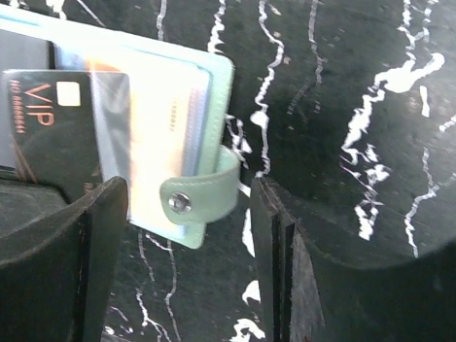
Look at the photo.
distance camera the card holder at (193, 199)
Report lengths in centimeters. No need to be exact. 16 cm
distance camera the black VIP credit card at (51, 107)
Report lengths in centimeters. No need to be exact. 17 cm
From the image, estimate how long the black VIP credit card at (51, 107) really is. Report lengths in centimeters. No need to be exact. 6 cm
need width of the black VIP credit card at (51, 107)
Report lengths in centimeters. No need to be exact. 4 cm
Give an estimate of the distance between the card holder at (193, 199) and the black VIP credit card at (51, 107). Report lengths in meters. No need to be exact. 0.08 m
